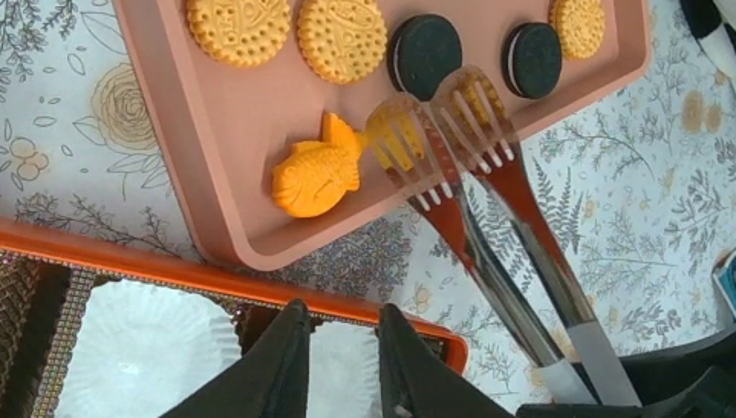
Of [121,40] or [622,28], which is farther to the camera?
[622,28]

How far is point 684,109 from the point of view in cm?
58.4

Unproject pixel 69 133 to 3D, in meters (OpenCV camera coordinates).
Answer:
(-0.128, -0.032, 0.280)

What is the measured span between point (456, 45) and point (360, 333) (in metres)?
0.169

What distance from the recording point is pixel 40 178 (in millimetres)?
275

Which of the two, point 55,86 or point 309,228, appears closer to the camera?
point 55,86

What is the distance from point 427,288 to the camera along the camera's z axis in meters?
0.423

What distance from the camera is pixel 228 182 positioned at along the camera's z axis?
307 mm

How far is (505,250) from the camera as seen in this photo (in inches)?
18.25

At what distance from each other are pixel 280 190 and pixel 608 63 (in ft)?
0.935

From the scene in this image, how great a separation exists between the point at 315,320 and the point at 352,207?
65 mm

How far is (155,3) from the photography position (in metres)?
0.257

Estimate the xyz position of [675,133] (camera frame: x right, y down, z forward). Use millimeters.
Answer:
(269, -65, 580)

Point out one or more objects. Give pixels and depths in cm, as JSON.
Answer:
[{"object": "fish-shaped cookie", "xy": [315, 175], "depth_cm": 31.5}, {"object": "pink tray", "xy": [162, 37], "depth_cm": 26.3}, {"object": "orange box", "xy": [9, 228], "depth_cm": 23.7}]

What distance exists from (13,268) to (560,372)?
0.801 ft

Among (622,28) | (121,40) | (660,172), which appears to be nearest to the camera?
(121,40)

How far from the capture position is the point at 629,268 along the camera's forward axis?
569 millimetres

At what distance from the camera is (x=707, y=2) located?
54.4 centimetres
